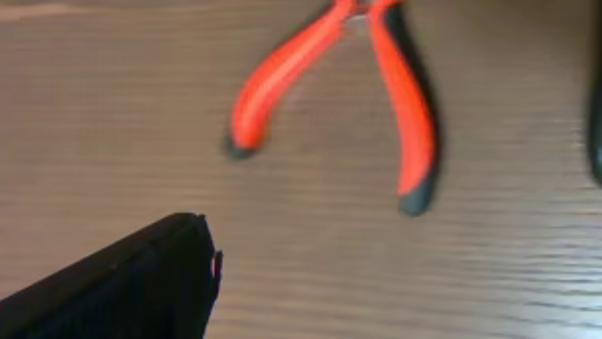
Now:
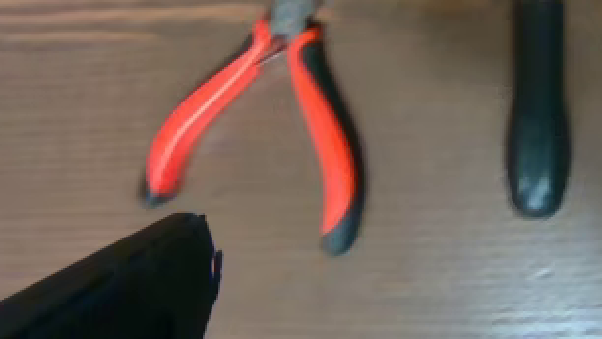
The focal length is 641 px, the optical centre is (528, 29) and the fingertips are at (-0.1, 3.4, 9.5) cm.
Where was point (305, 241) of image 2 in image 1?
[384, 201]
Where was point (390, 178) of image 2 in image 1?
[468, 143]
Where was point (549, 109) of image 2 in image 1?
out of view
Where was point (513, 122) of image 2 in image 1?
[595, 92]
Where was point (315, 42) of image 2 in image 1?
[396, 5]
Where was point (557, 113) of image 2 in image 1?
out of view
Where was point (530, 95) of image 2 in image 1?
out of view
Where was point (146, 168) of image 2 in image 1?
[231, 123]
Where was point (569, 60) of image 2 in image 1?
out of view
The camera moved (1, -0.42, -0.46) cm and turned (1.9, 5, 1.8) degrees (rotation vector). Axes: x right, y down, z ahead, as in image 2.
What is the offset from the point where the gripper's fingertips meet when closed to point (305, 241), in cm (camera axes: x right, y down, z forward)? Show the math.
In image 1: (384, 201)
Lens distortion: small
With the camera's turn undone = (384, 201) rotated by (-1.9, -5, -1.8) degrees = (328, 234)
Shift in x = 328 - 305 = 23 px
Pixels from centre = 328 - 528 = -200 px
Depth = (focal length * move right - pixels from centre * move ahead) / shift = (641 * 1 - (-200) * (-0.46)) / 23 = (641 - 92) / 23 = 549 / 23 = 23.9 cm
Right of the camera = (x - centre x) * depth / focal length = (305 - 528) * 23.9 / 641 = -8.3 cm
Down from the camera = (y - centre y) * depth / focal length = (241 - 29) * 23.9 / 641 = 7.9 cm
Offset = (right, down, depth) - fingertips = (-8.3, 7.9, 23.9) - (-0.1, 3.4, 9.5) = (-8.2, 4.5, 14.4) cm
Would the fingertips close on that exact spot? no
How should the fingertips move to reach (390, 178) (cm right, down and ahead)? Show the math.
In image 1: (468, 143)
Lens distortion: small
With the camera's turn undone = (468, 143) rotated by (-1.9, -5, -1.8) degrees = (414, 169)
Shift in x = 414 - 390 = 24 px
Pixels from centre = 414 - 528 = -114 px
Depth = (focal length * move right - pixels from centre * move ahead) / shift = (641 * 1 - (-114) * (-0.46)) / 24 = (641 - 52.44) / 24 = 588.56 / 24 = 24.5 cm
Right of the camera = (x - centre x) * depth / focal length = (390 - 528) * 24.5 / 641 = -5.3 cm
Down from the camera = (y - centre y) * depth / focal length = (178 - 29) * 24.5 / 641 = 5.7 cm
Offset = (right, down, depth) - fingertips = (-5.3, 5.7, 24.5) - (-0.1, 3.4, 9.5) = (-5.2, 2.3, 15.0) cm
Would the fingertips close on that exact spot? no
